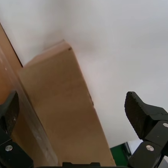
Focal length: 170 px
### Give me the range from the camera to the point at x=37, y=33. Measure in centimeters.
Estimated at 32 centimetres.

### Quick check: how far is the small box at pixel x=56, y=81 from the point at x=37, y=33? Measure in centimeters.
roughly 21 centimetres

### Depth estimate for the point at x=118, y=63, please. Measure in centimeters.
I'd estimate 37 centimetres.

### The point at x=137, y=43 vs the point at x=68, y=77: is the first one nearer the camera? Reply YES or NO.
NO

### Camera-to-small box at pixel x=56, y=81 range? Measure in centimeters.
The small box at pixel x=56, y=81 sits about 15 centimetres away.

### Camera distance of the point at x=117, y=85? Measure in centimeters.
Depth: 38 centimetres.

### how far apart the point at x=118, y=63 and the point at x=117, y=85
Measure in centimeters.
Best guess: 5 centimetres.

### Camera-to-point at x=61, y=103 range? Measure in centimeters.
About 15 centimetres from the camera.

